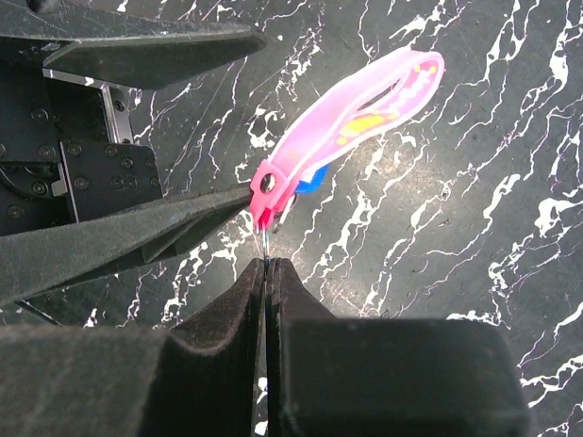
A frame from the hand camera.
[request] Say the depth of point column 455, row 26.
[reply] Approx. 353 millimeters
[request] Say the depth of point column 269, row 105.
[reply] Approx. 379 millimeters
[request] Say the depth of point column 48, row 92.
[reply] Approx. 166 millimeters
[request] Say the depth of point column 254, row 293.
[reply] Approx. 106 millimeters
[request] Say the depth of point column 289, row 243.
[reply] Approx. 402 millimeters
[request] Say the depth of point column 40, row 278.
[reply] Approx. 122 millimeters
